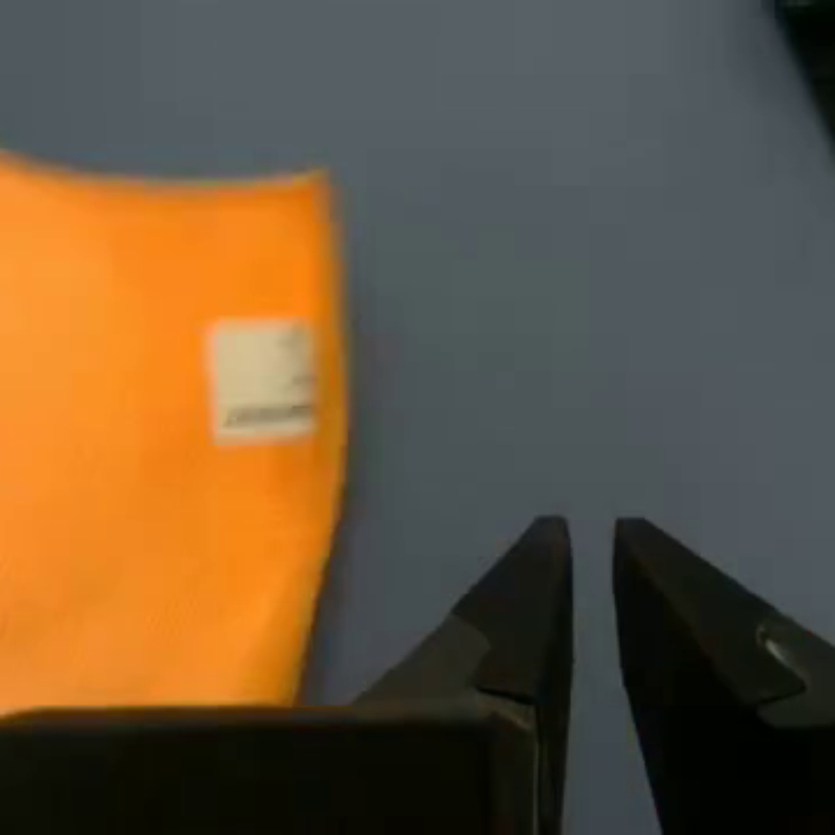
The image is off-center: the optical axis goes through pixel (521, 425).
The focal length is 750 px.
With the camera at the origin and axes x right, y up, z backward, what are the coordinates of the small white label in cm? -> (-5.8, 0.9, -16.9)
